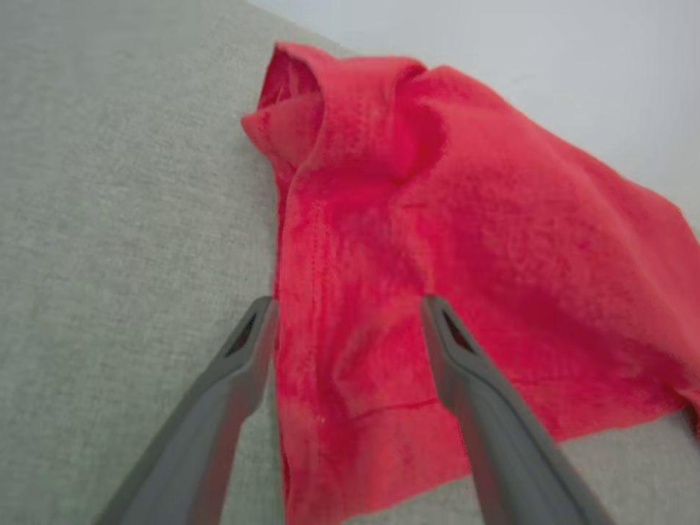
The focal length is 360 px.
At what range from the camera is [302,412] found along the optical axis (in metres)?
0.116

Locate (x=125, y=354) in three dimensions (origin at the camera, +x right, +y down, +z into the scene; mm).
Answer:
(-68, 28, 107)

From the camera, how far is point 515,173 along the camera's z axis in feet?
0.437

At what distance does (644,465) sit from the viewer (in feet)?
0.566

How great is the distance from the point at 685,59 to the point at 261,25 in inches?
23.26

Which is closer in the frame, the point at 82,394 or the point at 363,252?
the point at 82,394

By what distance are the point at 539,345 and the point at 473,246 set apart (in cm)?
5.9

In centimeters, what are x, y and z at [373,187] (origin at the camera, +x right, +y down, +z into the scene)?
(0.9, -2.9, 14.0)

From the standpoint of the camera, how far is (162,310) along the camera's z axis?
0.117m

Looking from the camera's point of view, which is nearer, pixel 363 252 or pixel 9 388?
pixel 9 388

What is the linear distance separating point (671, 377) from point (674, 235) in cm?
7.7

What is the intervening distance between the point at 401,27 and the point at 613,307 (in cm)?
43.3

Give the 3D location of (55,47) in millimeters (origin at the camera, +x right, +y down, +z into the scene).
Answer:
(-140, -102, 158)

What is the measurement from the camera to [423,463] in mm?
123

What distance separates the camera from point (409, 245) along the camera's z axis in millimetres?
137

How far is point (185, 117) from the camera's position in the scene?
16.3cm

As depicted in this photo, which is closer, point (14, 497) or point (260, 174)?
point (14, 497)

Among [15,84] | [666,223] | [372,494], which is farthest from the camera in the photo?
[666,223]

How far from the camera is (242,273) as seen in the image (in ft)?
0.436

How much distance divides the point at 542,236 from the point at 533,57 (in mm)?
462

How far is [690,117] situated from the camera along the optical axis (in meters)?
0.556

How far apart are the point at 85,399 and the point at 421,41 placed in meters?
0.512

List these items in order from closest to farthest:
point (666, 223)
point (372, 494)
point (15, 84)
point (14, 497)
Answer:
point (14, 497), point (372, 494), point (15, 84), point (666, 223)
